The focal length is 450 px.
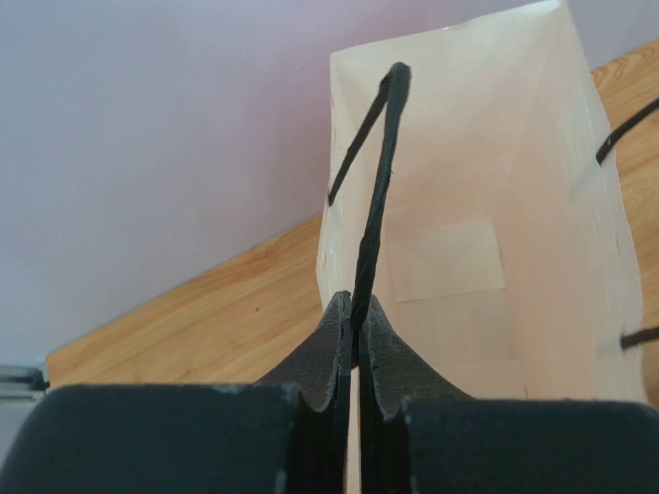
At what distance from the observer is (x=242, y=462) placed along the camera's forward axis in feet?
0.10

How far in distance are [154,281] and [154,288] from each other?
17 mm

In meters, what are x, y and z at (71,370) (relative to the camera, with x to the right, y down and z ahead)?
(-0.283, 0.136, 0.504)

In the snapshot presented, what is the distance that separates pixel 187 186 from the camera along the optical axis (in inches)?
14.65

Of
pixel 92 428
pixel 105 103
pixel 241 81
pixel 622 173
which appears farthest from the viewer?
pixel 622 173

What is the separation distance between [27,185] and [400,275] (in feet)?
1.00

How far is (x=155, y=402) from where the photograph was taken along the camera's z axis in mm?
34

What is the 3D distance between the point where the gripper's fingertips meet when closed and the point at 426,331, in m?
0.28

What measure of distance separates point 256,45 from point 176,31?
0.163ft

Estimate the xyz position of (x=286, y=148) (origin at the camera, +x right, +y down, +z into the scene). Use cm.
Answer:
(-3.6, -8.3, 38.0)

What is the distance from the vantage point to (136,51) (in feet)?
0.85

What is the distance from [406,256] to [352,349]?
349 mm

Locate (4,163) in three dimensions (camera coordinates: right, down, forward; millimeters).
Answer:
(-201, -52, 288)

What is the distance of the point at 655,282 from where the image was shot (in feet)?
1.26

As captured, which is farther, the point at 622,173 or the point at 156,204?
the point at 622,173

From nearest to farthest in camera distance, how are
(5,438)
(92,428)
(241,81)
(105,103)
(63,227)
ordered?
1. (92,428)
2. (105,103)
3. (241,81)
4. (63,227)
5. (5,438)

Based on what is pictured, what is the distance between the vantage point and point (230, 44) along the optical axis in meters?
0.28

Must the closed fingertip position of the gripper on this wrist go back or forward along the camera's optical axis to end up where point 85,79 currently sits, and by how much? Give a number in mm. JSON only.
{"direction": "forward", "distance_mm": 114}

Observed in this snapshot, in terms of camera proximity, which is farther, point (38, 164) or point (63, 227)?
point (63, 227)

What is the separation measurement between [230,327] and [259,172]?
175 mm

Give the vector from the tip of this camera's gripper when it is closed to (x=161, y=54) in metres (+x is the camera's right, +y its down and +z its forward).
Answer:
(-0.107, -0.133, 0.118)

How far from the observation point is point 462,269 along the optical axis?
421 mm

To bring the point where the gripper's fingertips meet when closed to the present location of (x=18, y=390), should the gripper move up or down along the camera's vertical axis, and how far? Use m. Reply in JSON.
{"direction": "down", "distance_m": 0.140}

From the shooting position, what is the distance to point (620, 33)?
42.8 centimetres

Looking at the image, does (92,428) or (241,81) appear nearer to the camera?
(92,428)

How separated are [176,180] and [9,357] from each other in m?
0.30

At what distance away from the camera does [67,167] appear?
31.0 cm
